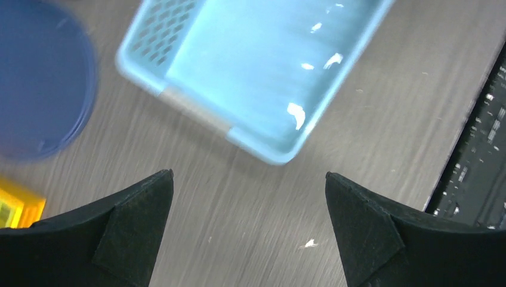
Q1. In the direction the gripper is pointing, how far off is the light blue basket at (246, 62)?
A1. Approx. 8.1in.

